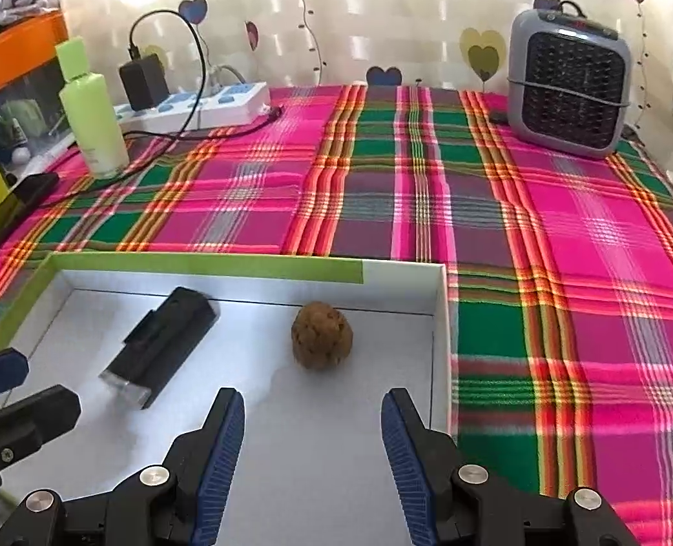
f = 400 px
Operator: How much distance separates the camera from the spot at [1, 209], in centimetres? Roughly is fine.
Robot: 33 cm.
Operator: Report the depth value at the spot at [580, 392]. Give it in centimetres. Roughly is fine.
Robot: 16 cm.
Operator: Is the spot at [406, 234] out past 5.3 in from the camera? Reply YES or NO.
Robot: YES.
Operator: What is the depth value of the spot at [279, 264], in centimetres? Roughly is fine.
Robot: 19 cm.
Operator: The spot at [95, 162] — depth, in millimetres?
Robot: 338 mm.
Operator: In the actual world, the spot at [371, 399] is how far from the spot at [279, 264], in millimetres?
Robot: 76 mm.
